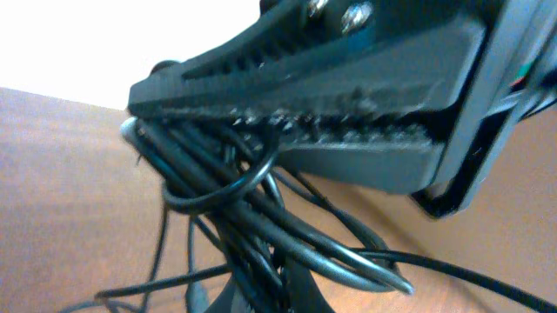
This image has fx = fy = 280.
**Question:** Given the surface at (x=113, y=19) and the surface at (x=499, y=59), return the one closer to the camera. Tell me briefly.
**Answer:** Pretty sure it's the surface at (x=499, y=59).

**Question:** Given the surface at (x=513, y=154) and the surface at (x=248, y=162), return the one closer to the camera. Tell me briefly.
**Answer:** Pretty sure it's the surface at (x=248, y=162).

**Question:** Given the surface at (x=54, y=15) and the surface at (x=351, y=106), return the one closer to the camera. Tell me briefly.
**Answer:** Pretty sure it's the surface at (x=351, y=106).

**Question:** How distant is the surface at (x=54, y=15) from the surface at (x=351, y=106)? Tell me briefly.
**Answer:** Around 51.8 cm.

